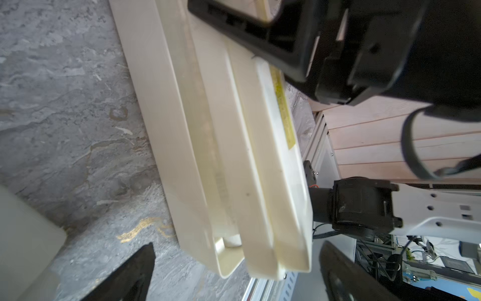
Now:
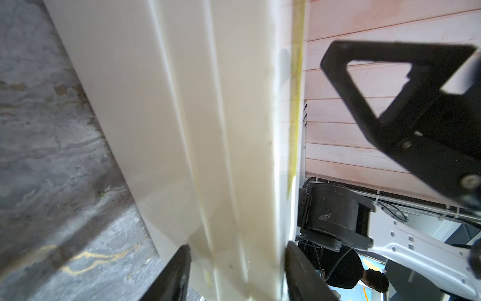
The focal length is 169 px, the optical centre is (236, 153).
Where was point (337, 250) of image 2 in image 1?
[371, 238]
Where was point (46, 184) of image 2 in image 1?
[155, 182]
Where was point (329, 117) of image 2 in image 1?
[349, 120]
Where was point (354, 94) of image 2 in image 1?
moved
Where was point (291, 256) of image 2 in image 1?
on the gripper
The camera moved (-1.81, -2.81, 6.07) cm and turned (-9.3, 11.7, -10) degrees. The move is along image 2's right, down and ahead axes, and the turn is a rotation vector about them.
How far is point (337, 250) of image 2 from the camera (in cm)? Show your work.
Match in image 1: (371, 238)
Lens distortion: small, but non-square pixels can throw off triangulation
Depth by eye ≈ 23.8 cm
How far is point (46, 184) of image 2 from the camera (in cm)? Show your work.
Match in image 1: (155, 182)
Lens distortion: small
Corrected for the turn = (155, 182) rotated by (9.3, -11.7, 10) degrees = (106, 137)
Parallax in x = 106 − 46 = 60 px
Pixels from centre = 106 − 236 = -130 px
Depth = (focal length × move right − pixels from centre × move ahead) / parallax = (169 × (-1.81) − (-130) × 6.07) / 60 = (-305.89 − (-789.1)) / 60 = 483.21 / 60 = 8.1 cm
